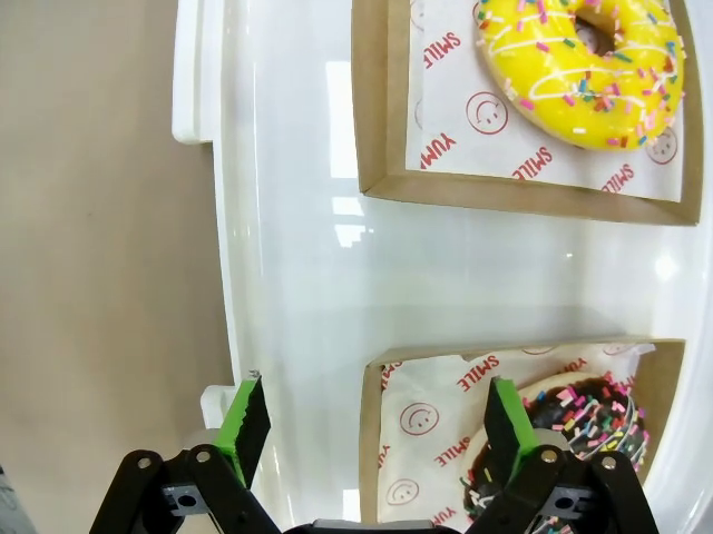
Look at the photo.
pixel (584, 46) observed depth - 11 centimetres.
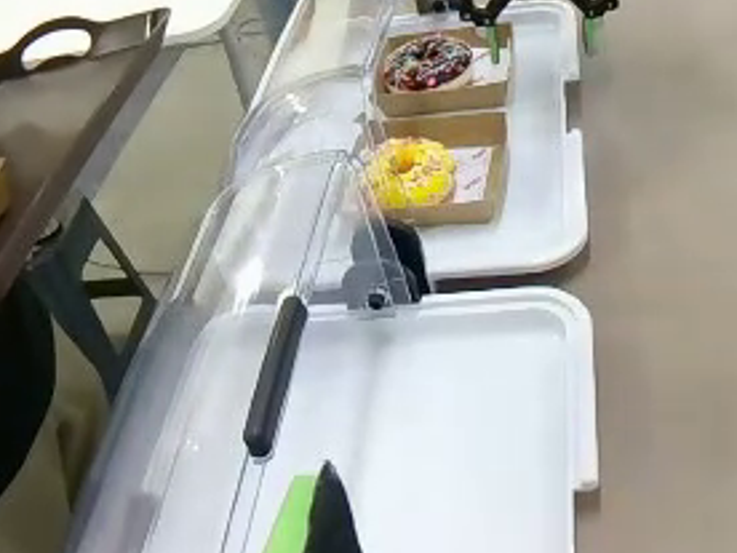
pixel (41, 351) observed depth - 96 centimetres.
